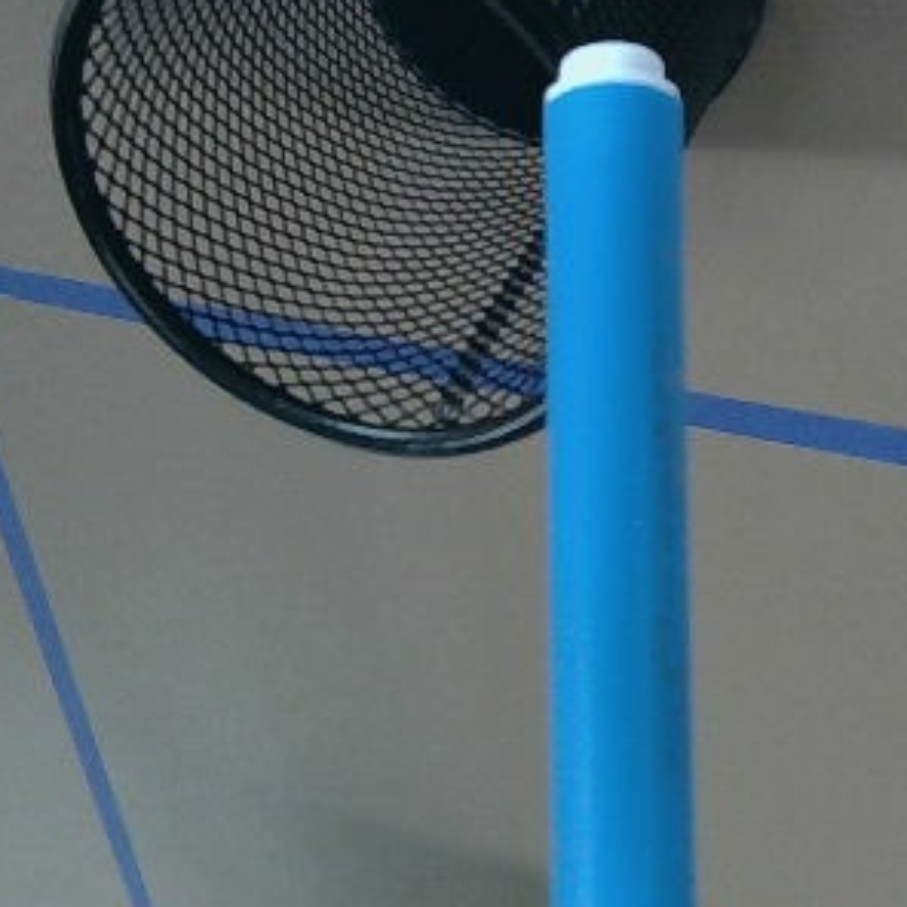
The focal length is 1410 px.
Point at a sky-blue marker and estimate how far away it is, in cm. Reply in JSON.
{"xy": [626, 880], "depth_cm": 14.2}
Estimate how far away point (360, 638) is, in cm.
41.1
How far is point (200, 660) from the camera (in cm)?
44.8
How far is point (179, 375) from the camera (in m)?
0.377
